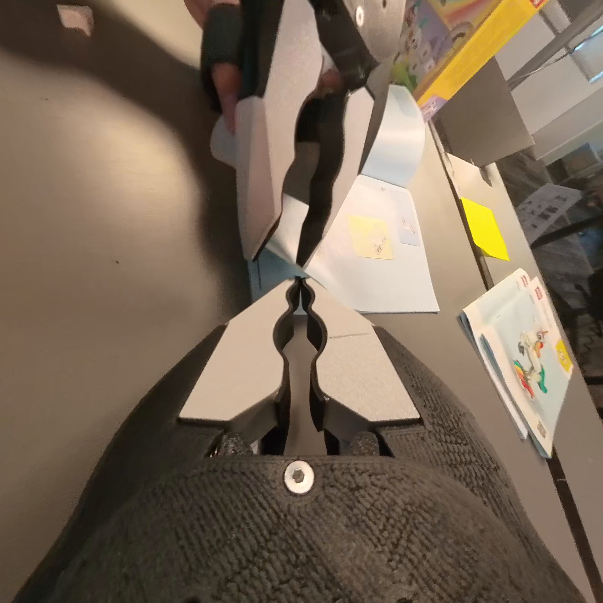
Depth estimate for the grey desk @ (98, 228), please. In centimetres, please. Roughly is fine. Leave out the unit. 12
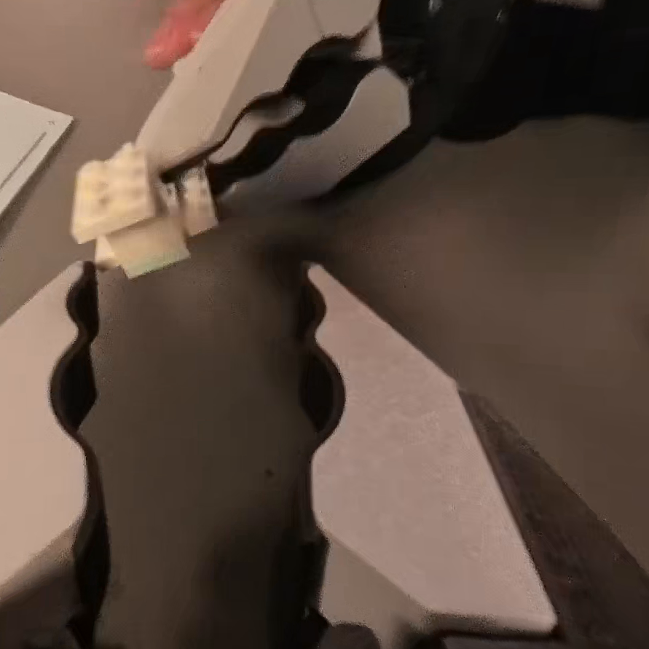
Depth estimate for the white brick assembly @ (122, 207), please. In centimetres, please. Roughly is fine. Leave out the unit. 11
